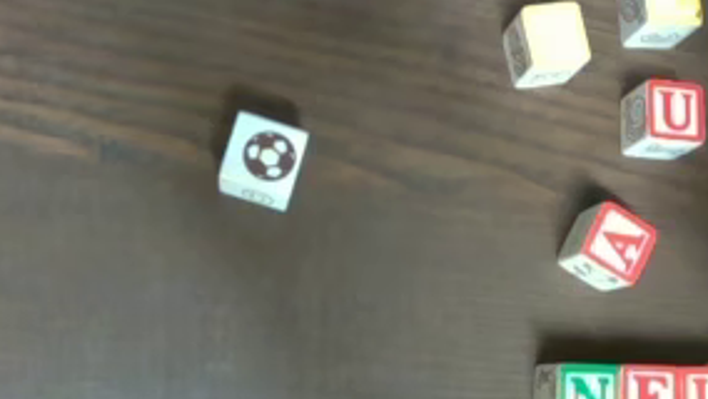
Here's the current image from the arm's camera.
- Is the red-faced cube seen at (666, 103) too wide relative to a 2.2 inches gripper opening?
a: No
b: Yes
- a
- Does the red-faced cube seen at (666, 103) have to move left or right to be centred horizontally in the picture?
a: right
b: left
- b
